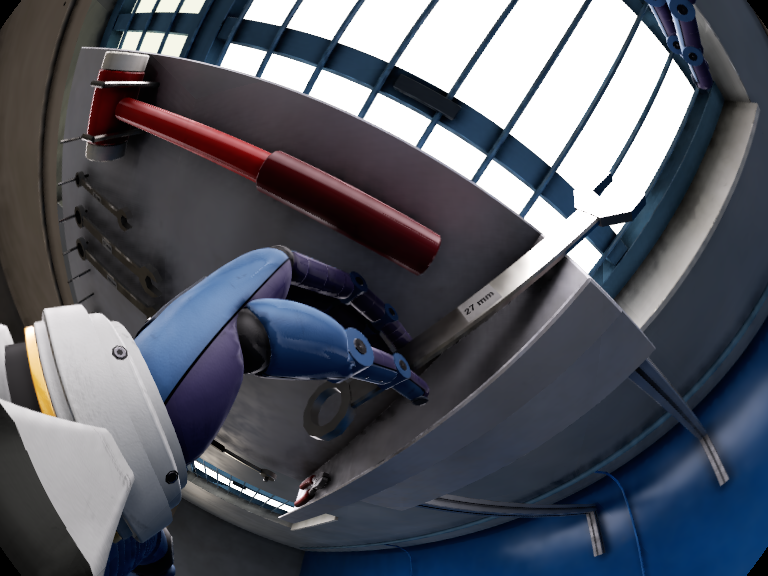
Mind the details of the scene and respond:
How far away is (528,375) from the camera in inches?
5.01

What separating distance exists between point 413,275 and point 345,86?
37.8 cm

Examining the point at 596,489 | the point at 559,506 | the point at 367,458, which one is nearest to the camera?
the point at 367,458

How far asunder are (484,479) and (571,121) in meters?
0.97

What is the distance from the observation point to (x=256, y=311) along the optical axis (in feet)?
0.27

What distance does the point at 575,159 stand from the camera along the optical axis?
0.39 m

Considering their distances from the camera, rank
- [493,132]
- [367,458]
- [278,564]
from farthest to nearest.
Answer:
[278,564], [493,132], [367,458]

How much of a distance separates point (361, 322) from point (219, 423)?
0.14 meters

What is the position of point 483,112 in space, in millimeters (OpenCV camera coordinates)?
(166, -292, 381)

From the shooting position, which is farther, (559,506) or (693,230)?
(559,506)

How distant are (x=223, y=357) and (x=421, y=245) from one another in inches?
4.90

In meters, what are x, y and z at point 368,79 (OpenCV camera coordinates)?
(-0.023, -0.312, 0.336)

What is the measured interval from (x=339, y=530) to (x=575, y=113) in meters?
2.27

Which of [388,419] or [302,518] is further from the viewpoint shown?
[302,518]

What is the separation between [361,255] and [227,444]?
53.1cm

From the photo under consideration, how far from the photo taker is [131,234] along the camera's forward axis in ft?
0.77

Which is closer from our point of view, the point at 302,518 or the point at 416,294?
the point at 416,294

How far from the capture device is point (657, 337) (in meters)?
0.39

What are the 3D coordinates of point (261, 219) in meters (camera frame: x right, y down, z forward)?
(-0.102, -0.057, 0.213)

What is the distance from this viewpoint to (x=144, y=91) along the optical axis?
0.15 m

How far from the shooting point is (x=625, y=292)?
0.43 metres

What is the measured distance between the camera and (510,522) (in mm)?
1009

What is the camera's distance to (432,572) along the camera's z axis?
113.5 centimetres
